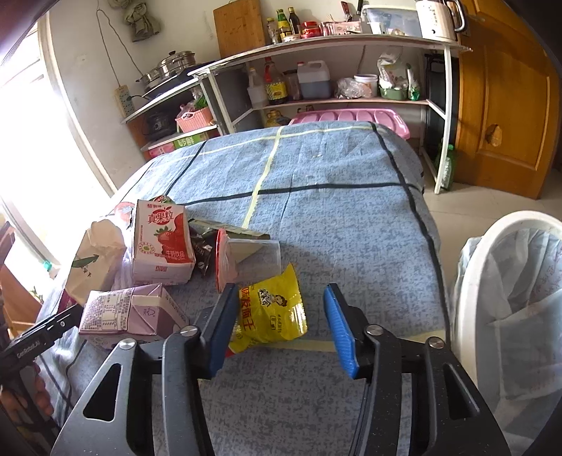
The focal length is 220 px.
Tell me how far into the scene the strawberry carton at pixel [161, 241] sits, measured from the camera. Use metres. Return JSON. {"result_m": 0.157}
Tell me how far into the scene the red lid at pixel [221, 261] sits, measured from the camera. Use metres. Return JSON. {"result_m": 0.129}
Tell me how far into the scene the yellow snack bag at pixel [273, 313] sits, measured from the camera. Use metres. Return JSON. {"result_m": 0.106}
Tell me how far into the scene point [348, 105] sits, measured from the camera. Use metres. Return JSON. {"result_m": 0.953}
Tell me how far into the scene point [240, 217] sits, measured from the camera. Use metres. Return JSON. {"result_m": 0.218}
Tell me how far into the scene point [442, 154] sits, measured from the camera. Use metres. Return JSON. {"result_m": 0.699}
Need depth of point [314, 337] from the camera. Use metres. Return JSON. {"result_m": 0.120}
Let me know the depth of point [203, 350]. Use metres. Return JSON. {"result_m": 0.067}
